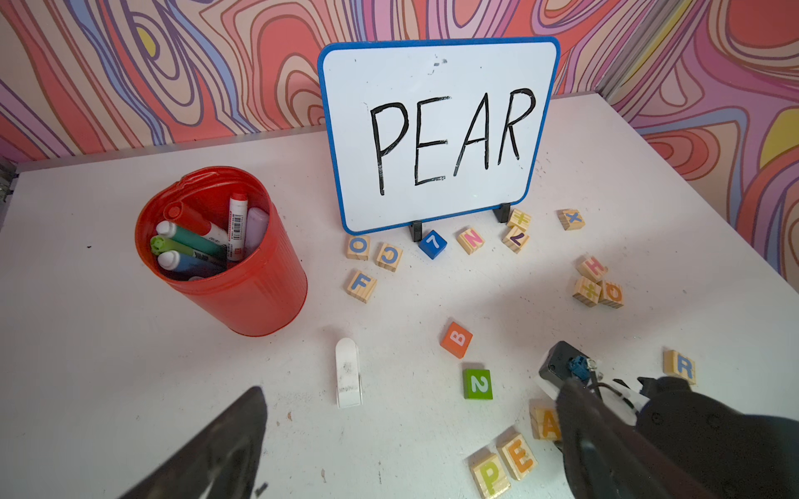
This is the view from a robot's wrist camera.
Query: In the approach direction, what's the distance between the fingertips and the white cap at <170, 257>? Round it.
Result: Estimated 14 cm.
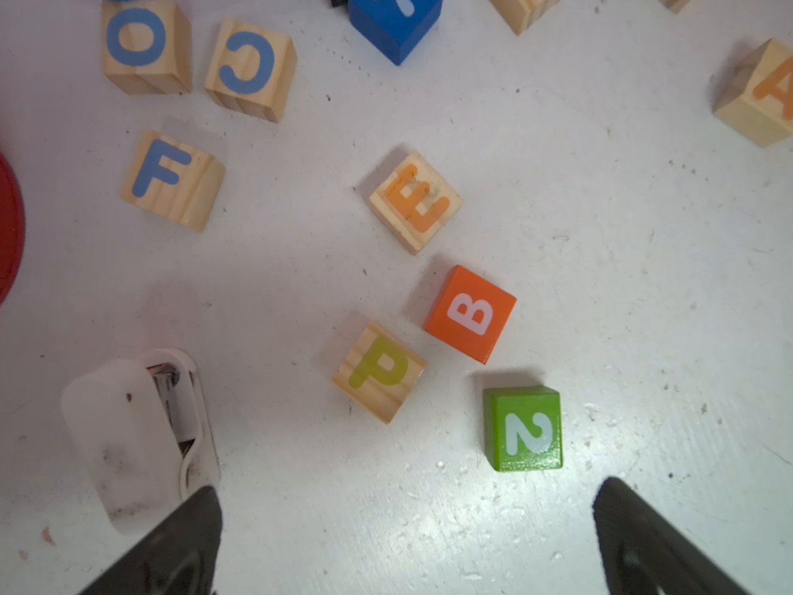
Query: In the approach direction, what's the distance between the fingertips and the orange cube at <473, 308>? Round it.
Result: Estimated 7 cm.
